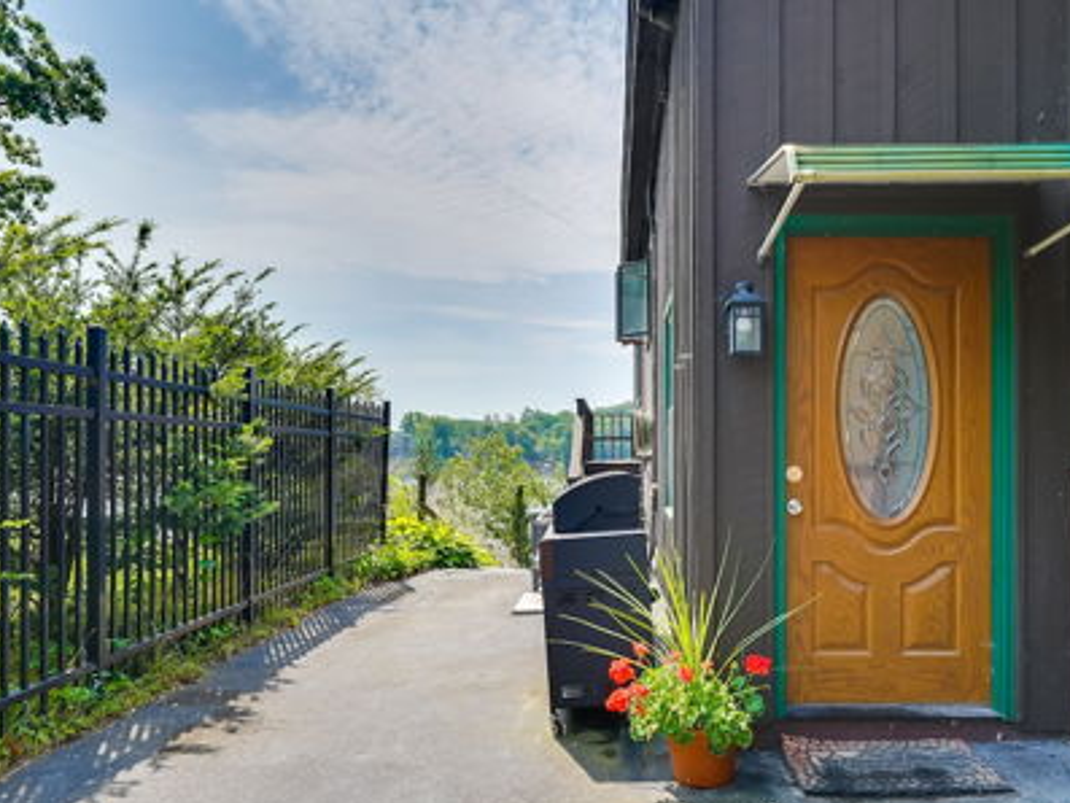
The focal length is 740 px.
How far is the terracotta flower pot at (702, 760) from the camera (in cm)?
284.0
